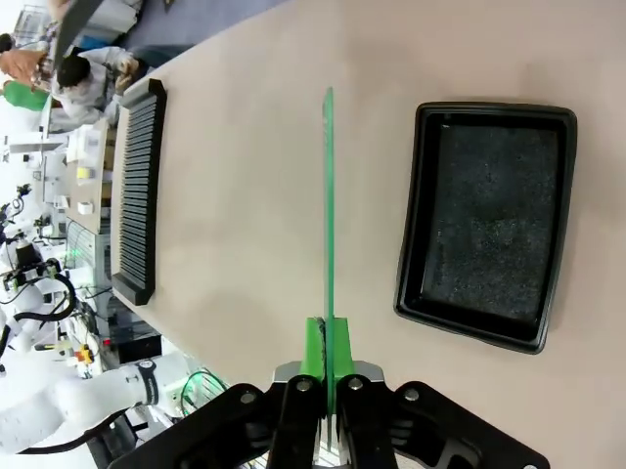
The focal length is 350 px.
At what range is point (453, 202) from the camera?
0.290 meters

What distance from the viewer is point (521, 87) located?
0.811 feet

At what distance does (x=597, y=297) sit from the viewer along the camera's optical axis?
0.215 metres

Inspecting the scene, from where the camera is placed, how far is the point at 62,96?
1.697m

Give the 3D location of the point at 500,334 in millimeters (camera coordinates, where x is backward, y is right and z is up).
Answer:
(-252, 150, -74)

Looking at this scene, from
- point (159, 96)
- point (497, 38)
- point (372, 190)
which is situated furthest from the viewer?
point (159, 96)

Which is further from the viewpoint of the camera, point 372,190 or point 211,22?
point 211,22

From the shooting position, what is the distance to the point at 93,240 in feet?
5.354

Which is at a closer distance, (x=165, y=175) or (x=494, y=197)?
(x=494, y=197)

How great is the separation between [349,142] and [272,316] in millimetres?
246

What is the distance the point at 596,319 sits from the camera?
21.5 cm

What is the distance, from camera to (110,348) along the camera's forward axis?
2067 millimetres

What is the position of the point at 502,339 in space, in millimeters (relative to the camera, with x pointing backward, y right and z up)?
(-251, 152, -78)

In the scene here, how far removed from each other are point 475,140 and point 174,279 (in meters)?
0.575

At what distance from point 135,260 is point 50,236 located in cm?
339.7

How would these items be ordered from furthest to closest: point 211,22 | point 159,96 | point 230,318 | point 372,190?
point 211,22 → point 159,96 → point 230,318 → point 372,190

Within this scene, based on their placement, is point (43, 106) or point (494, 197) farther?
point (43, 106)

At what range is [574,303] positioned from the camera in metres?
0.229

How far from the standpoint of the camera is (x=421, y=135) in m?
0.286

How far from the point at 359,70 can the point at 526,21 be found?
0.189 metres

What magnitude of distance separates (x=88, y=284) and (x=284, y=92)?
1731mm

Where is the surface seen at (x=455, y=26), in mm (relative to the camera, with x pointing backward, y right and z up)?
(-280, 137, 211)

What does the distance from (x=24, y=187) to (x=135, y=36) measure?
220.6 centimetres
